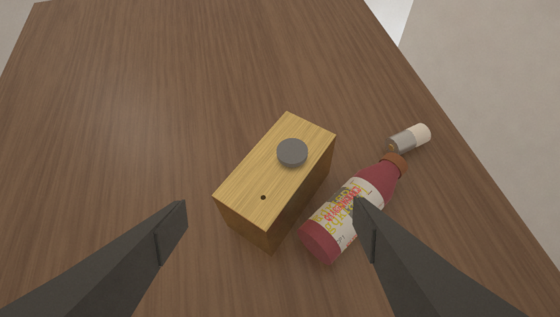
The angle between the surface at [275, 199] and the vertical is 90 degrees.
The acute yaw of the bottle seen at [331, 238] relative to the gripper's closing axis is 43 degrees.
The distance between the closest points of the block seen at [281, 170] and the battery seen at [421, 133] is 82 millimetres.
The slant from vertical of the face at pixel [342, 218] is 78 degrees.
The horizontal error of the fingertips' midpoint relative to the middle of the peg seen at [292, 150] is 105 millimetres.
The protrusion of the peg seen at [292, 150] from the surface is 6 millimetres.
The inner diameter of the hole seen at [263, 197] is 5 millimetres.
